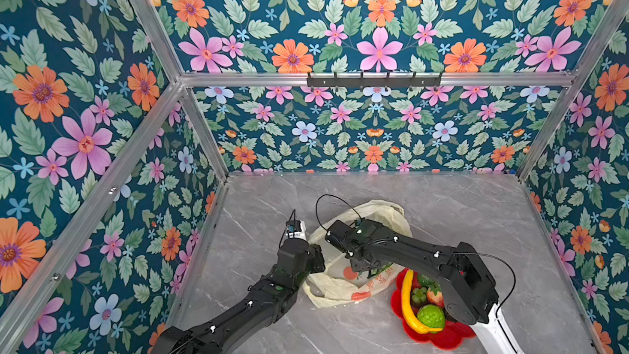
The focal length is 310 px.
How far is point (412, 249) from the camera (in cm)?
62.0
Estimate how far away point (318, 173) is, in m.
1.253
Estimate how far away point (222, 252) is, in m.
1.014
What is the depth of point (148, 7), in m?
0.791
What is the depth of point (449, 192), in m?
1.172
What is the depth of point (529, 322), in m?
0.872
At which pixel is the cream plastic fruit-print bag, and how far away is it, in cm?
(340, 284), 87.7 cm
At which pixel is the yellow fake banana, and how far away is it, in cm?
(413, 320), 81.8 cm
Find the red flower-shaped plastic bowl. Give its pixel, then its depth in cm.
(453, 334), 82.7 cm
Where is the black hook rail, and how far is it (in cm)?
(314, 83), 94.4 cm
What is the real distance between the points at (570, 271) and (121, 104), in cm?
134.9
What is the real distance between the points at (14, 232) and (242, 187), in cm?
70.5
